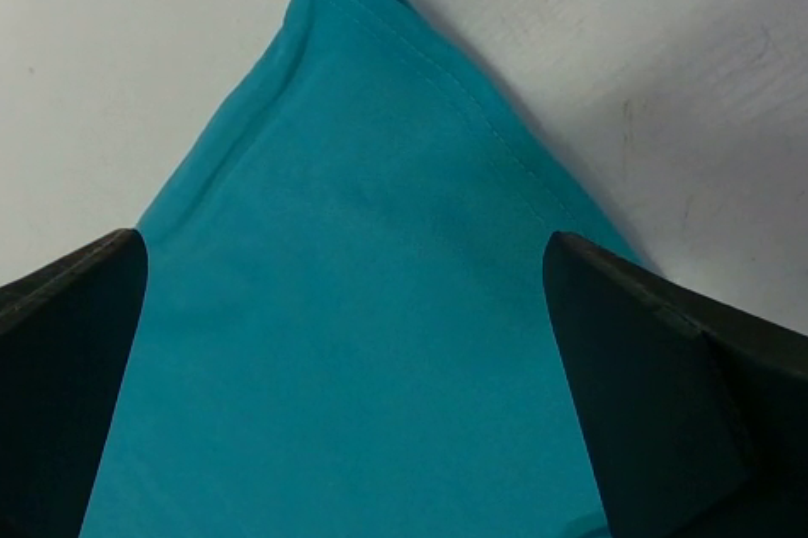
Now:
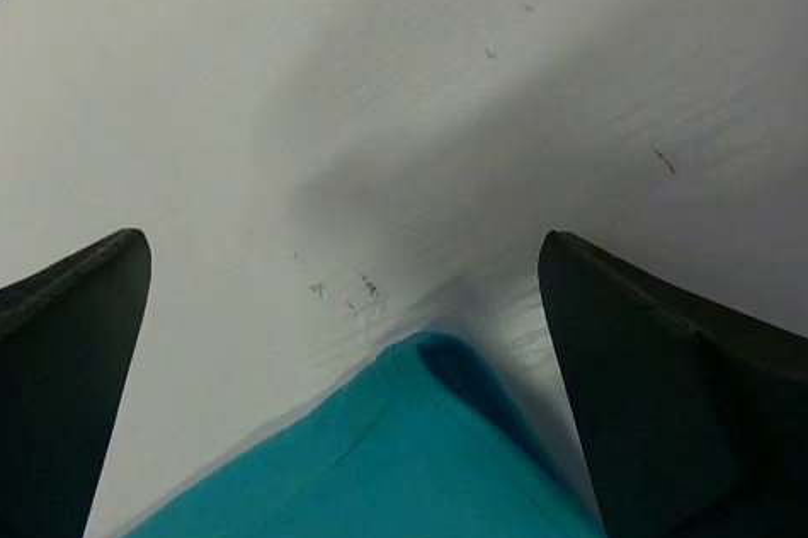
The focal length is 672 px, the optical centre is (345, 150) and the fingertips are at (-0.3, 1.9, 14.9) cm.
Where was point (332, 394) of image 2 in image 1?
[280, 27]
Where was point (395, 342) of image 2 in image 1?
out of view
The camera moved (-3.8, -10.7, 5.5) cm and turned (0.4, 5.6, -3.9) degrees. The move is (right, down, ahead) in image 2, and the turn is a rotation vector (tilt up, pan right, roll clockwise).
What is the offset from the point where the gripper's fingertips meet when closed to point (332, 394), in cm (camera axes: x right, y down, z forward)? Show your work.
In image 1: (280, 27)
Lens distortion: small
Without the rotation = (280, 27) rotated by (-0.4, -5.6, 3.9) degrees = (222, 24)
Shift in y = 24 - 394 = -370 px
Pixels from centre = 24 - 150 = -126 px
Depth = (focal length * move down - pixels from centre * move ahead) / shift = (672 * (-10.7) - (-126) * 5.5) / (-370) = (-7190.4 - (-693)) / (-370) = -6497.4 / (-370) = 17.6 cm
Right of the camera = (x - centre x) * depth / focal length = (332 - 345) * 17.6 / 672 = -0.3 cm
Down from the camera = (y - centre y) * depth / focal length = (394 - 150) * 17.6 / 672 = 6.4 cm
Offset = (right, down, depth) - fingertips = (-0.3, 6.4, 17.6) - (-0.3, 1.9, 14.9) = (0.0, 4.5, 2.7) cm
If I closed now, would that point be between the fingertips? no
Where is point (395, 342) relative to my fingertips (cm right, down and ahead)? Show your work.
In image 1: out of view, so can't triangulate
Estimated depth ≈ 17.0 cm
Right of the camera = (x - centre x) * depth / focal length = (395 - 345) * 17.0 / 672 = 1.3 cm
Down from the camera = (y - centre y) * depth / focal length = (342 - 150) * 17.0 / 672 = 4.9 cm
Offset = (right, down, depth) - fingertips = (1.3, 4.9, 17.0) - (-0.3, 1.9, 14.9) = (1.6, 3.0, 2.1) cm
If I closed now, would that point be between the fingertips? no
